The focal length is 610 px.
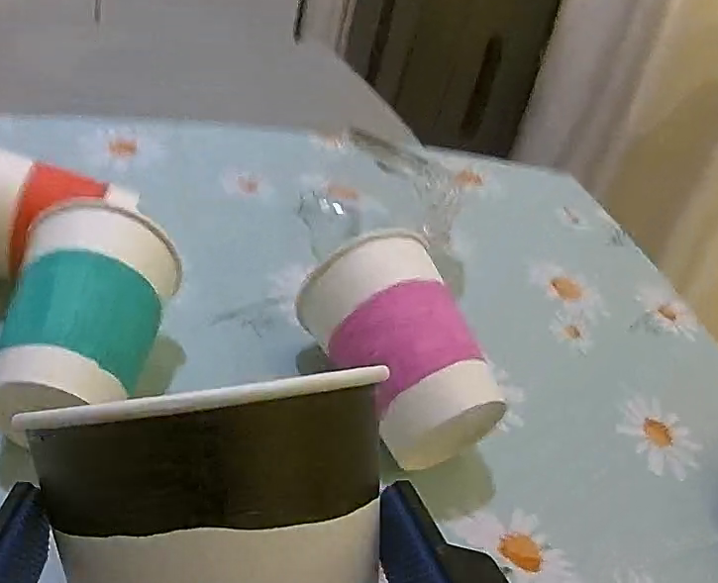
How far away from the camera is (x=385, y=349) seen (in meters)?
0.25

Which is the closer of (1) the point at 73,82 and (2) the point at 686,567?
(2) the point at 686,567

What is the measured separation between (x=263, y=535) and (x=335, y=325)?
0.18 metres

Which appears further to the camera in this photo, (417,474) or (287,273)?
(287,273)

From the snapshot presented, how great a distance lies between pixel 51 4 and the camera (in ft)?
4.04

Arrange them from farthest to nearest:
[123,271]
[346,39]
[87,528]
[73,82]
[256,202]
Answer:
1. [346,39]
2. [73,82]
3. [256,202]
4. [123,271]
5. [87,528]

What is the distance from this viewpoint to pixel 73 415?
3.39 inches

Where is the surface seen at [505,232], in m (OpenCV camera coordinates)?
(0.119, -0.048, 0.483)

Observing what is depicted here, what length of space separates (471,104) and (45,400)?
1123mm

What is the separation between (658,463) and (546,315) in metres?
0.13

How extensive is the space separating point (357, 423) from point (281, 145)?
0.43 metres

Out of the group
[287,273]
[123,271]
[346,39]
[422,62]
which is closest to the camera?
[123,271]

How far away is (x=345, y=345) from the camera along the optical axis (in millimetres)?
265

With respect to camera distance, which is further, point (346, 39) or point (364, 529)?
point (346, 39)

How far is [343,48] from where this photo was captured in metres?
1.30

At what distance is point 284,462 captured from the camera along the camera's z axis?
0.09 meters

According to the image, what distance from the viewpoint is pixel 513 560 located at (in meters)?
0.24

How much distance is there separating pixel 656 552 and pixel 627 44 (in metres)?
0.95

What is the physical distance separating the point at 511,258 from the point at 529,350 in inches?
4.05

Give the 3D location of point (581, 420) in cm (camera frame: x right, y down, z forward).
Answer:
(12.9, 6.9, 32.8)

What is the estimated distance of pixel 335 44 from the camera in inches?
52.78

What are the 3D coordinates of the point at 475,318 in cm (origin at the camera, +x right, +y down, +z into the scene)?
(7.3, 1.6, 37.5)

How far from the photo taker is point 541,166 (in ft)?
3.82
